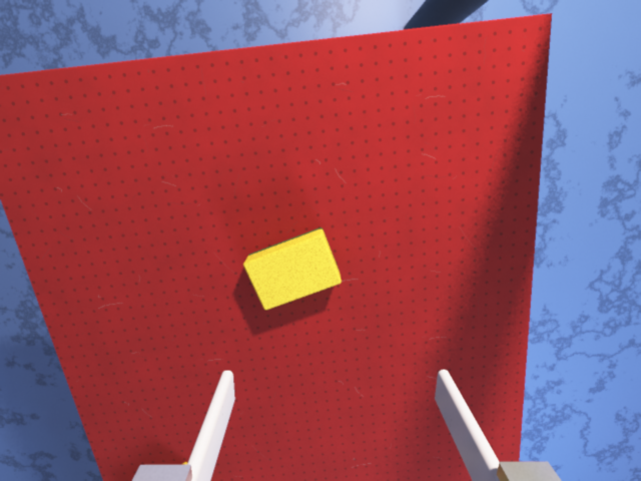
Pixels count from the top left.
### I'm trying to tell which is farther from the camera, the surface at (585, 421) or the sponge near (292, 269).
[A] the sponge near (292, 269) [B] the surface at (585, 421)
[B] the surface at (585, 421)

### What's the depth of the surface at (95, 26) in this frame?
[A] 38 inches [B] 58 inches
[A] 38 inches

### Which object has the greater depth, the surface at (326, 67) or the surface at (168, 446)?
[A] the surface at (168, 446) [B] the surface at (326, 67)
[A] the surface at (168, 446)

### Need depth of the surface at (115, 479) from the camera.
[A] 11 inches [B] 21 inches [C] 5 inches [D] 3 inches
[B] 21 inches

### Judge whether the surface at (36, 379) lies more than 22 inches away from the camera.
[A] Yes [B] No
[A] Yes

### distance from camera to the surface at (131, 312)?
[A] 9 inches [B] 18 inches
[B] 18 inches

### Taking depth into account, what's the distance between the surface at (36, 379) and the sponge near (292, 269)?
[A] 57 inches [B] 450 inches [C] 225 inches [D] 113 inches
[A] 57 inches

### Based on this photo, what's the distance between the surface at (168, 446) and the surface at (95, 26)?
[A] 30 inches [B] 43 inches [C] 61 inches
[B] 43 inches

